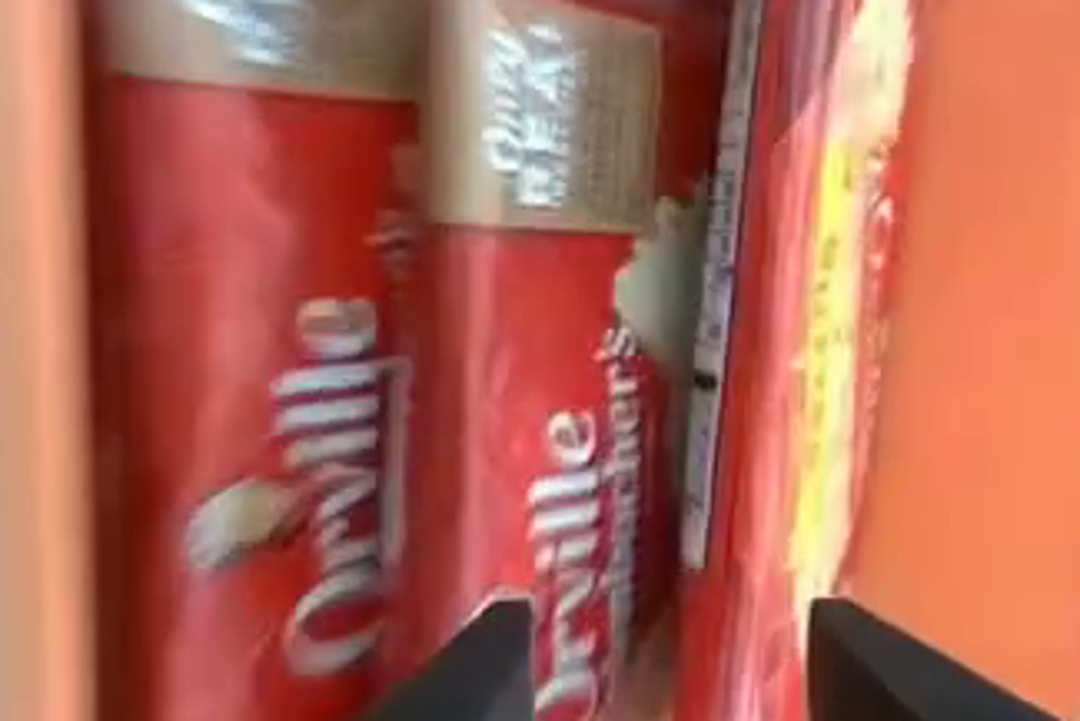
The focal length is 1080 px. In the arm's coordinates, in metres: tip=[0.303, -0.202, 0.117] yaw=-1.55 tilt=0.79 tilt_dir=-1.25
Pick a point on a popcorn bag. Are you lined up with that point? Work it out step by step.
Popcorn bag: pixel (822, 51)
Where the gripper would land, going straight down: (448, 566)
Error right in the image ≈ 0.042 m
Error up in the image ≈ 0.066 m
Image right, in the arm's axes = (cos(yaw), sin(yaw)) = (cos(-1.55), sin(-1.55)) = (0.021, -1.000)
Image up, in the arm's axes = (-sin(yaw), cos(yaw)) = (1.000, 0.021)
Move = error right · image right + error up · image up = 0.042 · (0.021, -1.000) + 0.066 · (1.000, 0.021) = (0.067, -0.041) m
New position = tip + move = (0.303, -0.202) + (0.067, -0.041) = (0.370, -0.243) m
Distance to move = √(0.067² + (-0.041)²) = 0.079 m
Lined up (within 0.02 m)? 0.079 ≥ 0.02, so no
